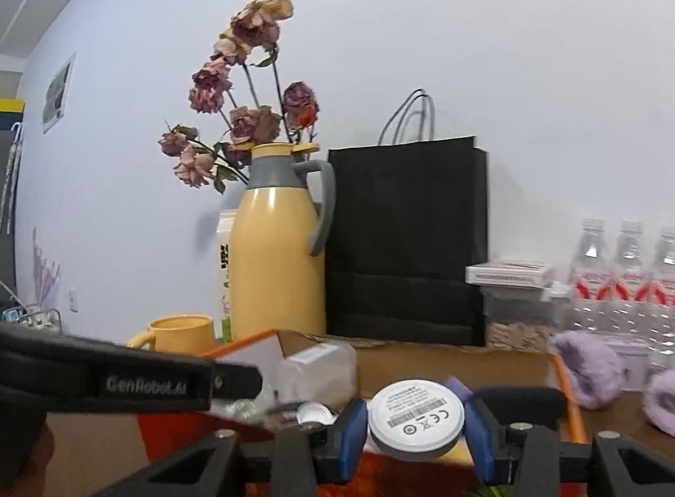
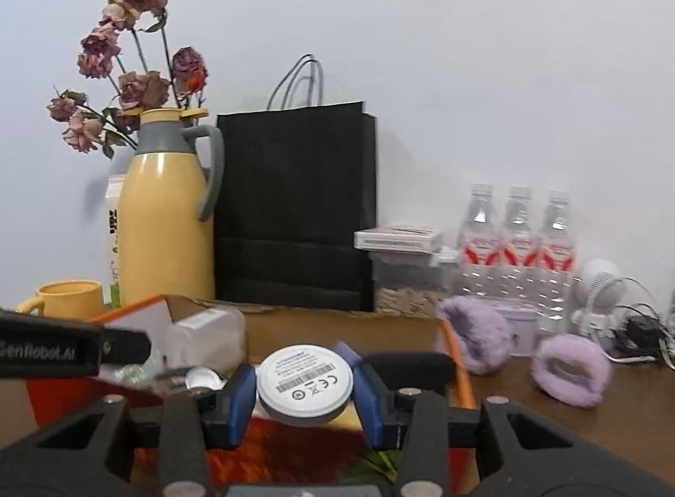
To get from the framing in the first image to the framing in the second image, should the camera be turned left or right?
right
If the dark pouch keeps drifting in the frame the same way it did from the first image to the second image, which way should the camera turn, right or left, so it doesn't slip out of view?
left
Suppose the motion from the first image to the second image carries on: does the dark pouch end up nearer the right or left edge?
left
